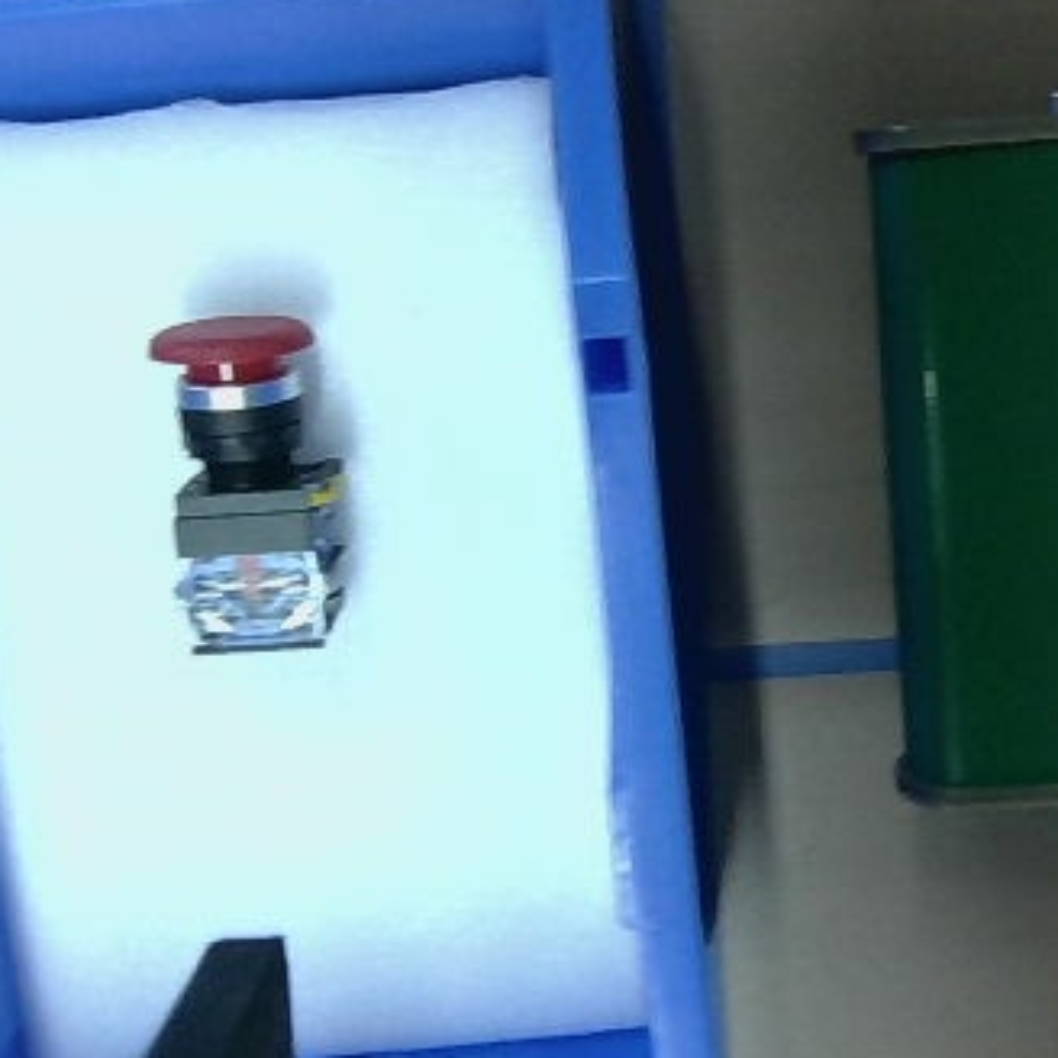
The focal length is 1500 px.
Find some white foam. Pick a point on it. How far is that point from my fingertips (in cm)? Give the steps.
Where the fingertips would meet: at (759, 965), depth ~ 16.0 cm
White foam: at (382, 795), depth ~ 39.5 cm
Ahead = object depth - fingertip depth = 39.5 - 16.0 = 23.5 cm
Right of the fingertips ~ -8.2 cm
Down from the fingertips ~ 3.9 cm
Total distance = sqrt(ahead**2 + right**2 + down**2) = sqrt(23.5**2 + (-8.2)**2 + 3.9**2) = 25.2 cm
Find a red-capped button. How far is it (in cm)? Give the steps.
Location: (230, 349)
Edge pixels: (153, 354), (307, 345)
Size in the image = sqrt((307 - 153)**2 + (354 - 345)**2) = 154 px
Real size ~ 3.5 cm
Distance from the camera = focal length * real size / size in the image = 1500 * 3.5 / 154 = 34.1 cm
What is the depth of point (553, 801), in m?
0.395
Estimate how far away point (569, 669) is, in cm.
38.8
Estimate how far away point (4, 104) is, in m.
0.367
